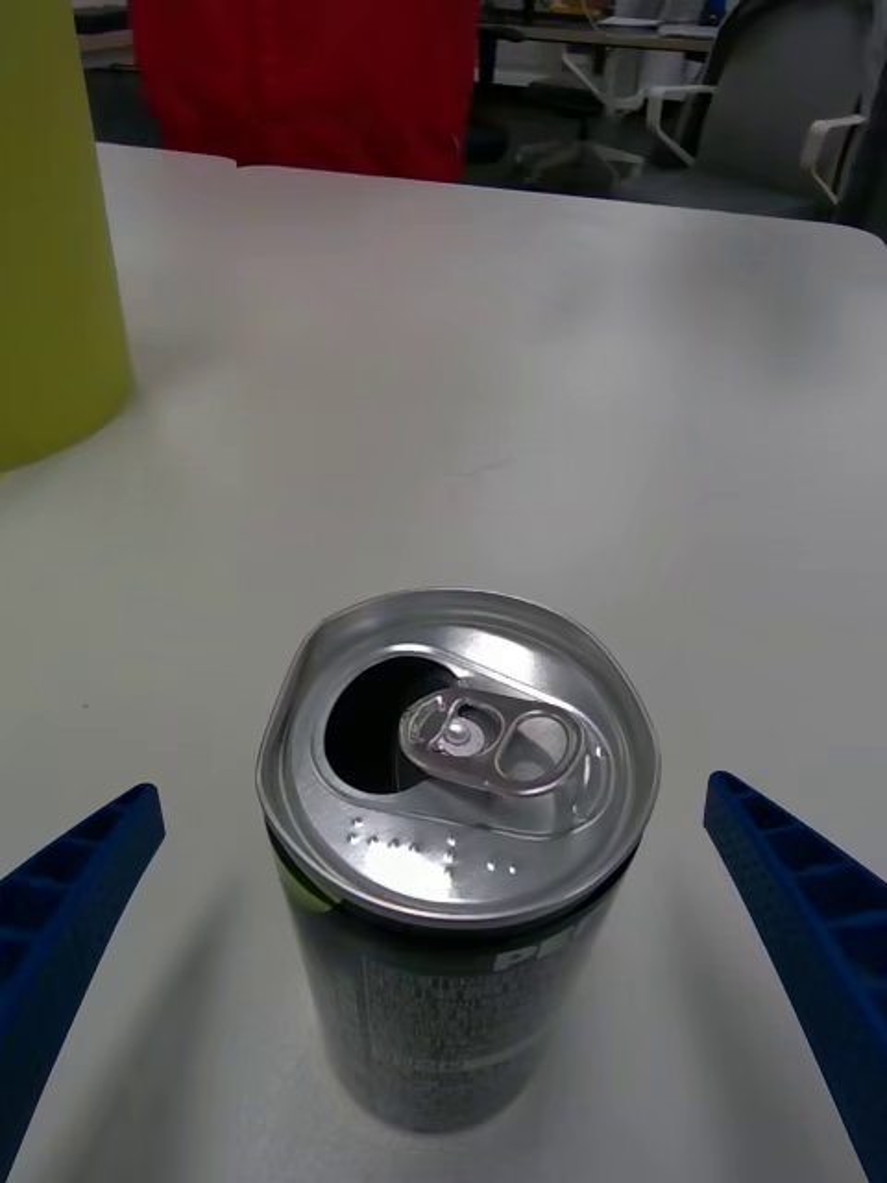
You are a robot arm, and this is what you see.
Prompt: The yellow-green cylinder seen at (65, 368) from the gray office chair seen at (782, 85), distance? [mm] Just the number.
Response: 2387

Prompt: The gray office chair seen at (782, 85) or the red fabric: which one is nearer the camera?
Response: red fabric

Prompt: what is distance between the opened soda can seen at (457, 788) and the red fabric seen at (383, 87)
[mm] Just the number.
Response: 858

